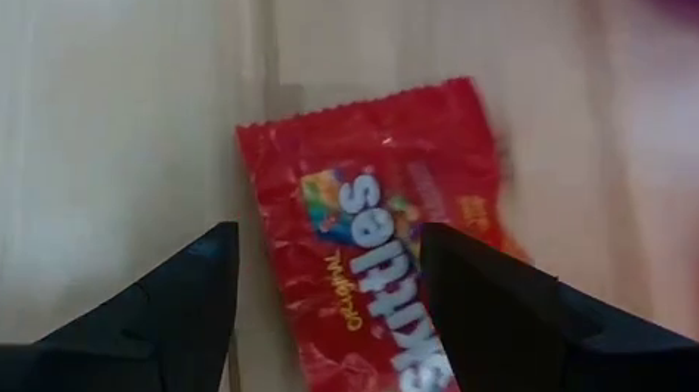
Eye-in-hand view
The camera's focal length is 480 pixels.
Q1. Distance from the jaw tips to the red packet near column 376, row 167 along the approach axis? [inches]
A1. 0.7

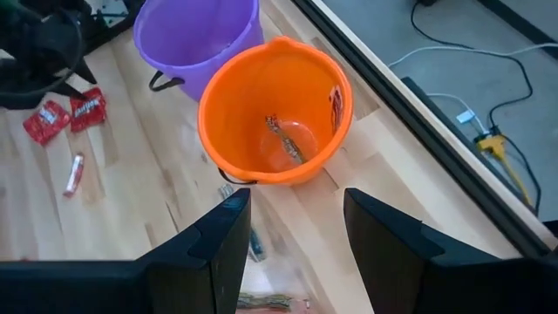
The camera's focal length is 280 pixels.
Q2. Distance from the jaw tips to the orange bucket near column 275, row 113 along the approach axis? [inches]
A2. 12.2

